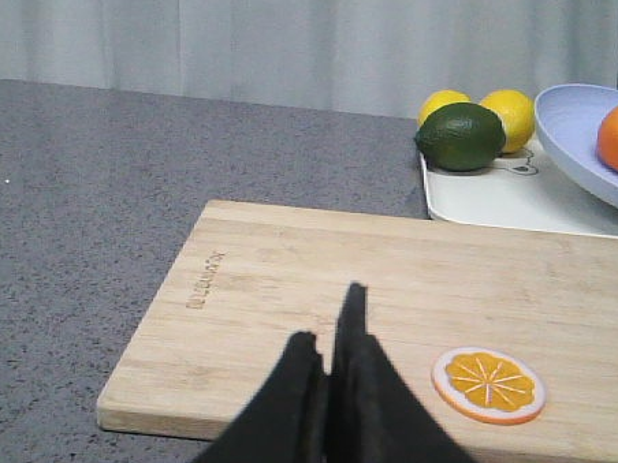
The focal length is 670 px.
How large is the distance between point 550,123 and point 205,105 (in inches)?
16.04

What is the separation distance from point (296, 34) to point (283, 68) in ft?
0.145

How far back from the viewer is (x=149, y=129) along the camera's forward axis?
737 millimetres

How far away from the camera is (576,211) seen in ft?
1.994

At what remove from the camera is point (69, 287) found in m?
0.451

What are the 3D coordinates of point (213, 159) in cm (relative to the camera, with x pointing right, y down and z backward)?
(-9.5, -7.2, -67.4)

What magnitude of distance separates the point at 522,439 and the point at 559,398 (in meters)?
0.042

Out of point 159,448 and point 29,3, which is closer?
point 159,448

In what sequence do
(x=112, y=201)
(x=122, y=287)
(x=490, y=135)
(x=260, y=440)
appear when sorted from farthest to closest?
(x=490, y=135) > (x=112, y=201) > (x=122, y=287) > (x=260, y=440)

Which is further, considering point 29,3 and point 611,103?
point 29,3

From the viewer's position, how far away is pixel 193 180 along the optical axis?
0.623 metres

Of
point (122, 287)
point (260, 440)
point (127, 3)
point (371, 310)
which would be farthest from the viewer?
point (127, 3)

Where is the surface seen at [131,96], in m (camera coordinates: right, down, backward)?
(-0.217, -0.167, -0.839)

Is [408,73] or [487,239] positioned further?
[408,73]

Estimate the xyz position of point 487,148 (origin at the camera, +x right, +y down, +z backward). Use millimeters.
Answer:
(173, -81, -644)

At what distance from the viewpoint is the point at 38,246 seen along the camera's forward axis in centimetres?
49.6

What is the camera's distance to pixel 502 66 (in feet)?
2.640

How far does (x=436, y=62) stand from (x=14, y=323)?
22.73 inches

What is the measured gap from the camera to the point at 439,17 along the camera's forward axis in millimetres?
782

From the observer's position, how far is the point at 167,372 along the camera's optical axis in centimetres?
35.3

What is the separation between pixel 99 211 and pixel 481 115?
14.31 inches

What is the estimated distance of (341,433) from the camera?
0.107m

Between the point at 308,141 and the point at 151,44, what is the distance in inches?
9.56
